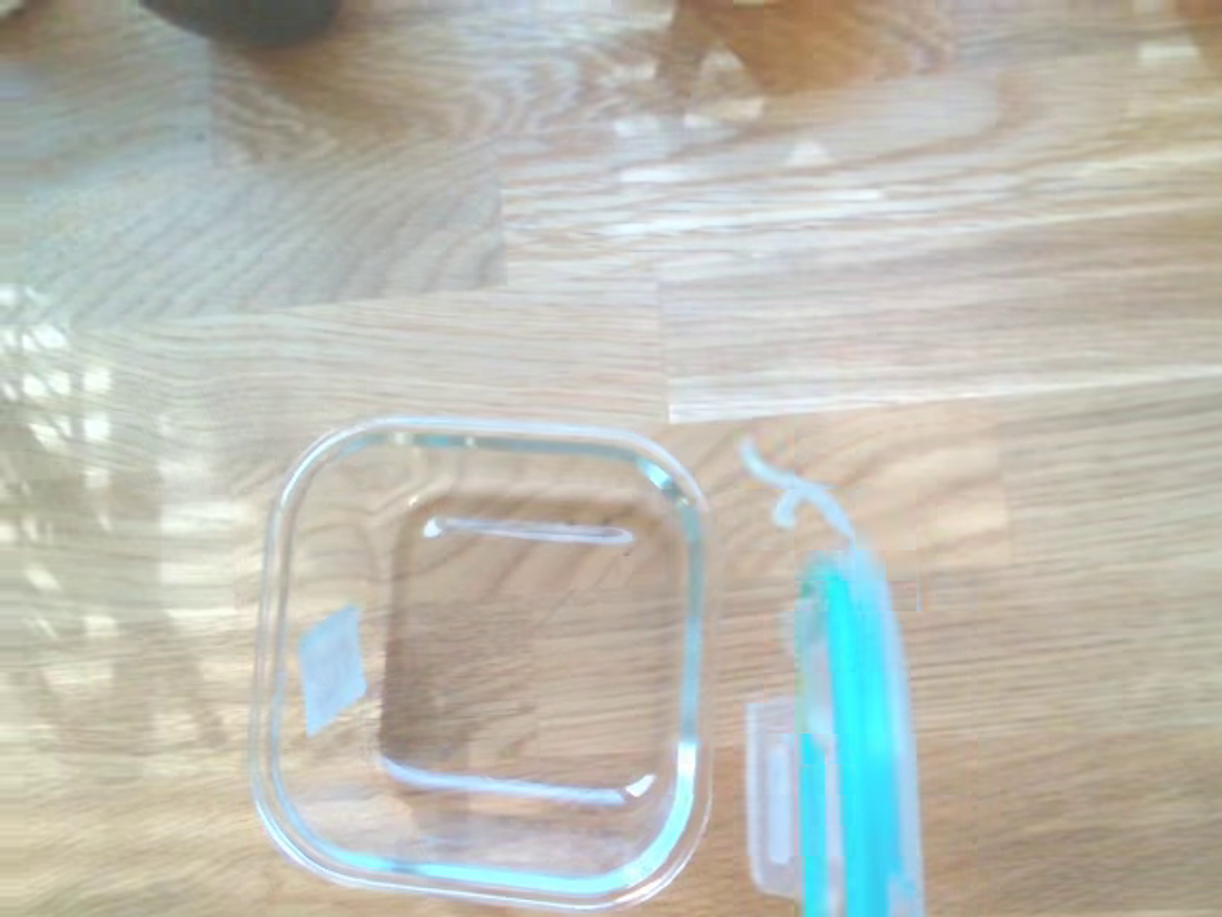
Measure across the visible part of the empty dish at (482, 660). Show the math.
Real size ≈ 14.7 cm
Opposite edges: (258, 644), (701, 678)
Size in the image = √((701 - 258)² + (678 - 644)²) = 444 px
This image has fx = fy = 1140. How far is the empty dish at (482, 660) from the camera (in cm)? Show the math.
Distance from the camera = focal length · real size / size in the image = 1140 · 14.7 / 444 = 37.7 cm
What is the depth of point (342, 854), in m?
0.367
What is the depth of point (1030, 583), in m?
0.343
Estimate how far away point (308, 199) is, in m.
0.391
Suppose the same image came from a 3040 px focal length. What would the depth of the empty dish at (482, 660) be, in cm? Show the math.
Distance from the camera = focal length · real size / size in the image = 3040 · 14.7 / 444 = 100.6 cm
